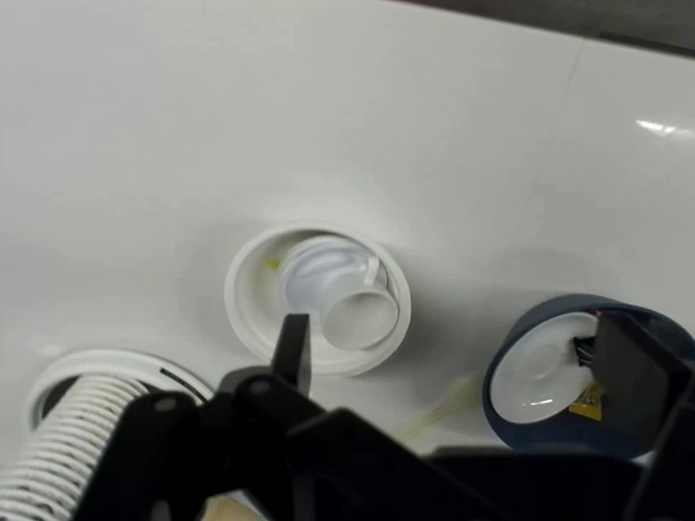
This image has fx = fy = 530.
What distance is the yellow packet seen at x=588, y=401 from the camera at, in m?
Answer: 0.490 m
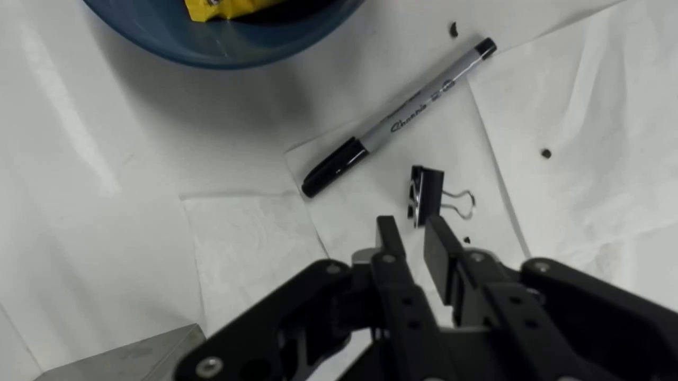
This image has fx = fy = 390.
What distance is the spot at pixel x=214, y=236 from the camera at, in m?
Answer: 0.273 m
